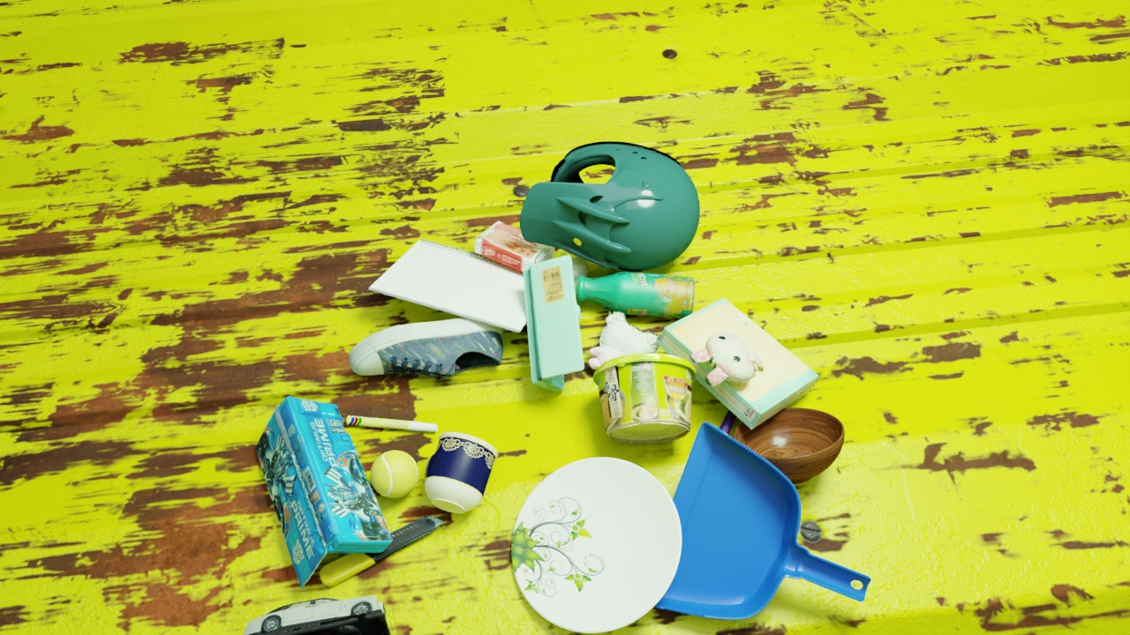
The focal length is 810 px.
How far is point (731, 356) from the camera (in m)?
1.109
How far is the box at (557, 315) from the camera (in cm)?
120.6
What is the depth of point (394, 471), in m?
1.084
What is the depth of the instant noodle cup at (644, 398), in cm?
113.7
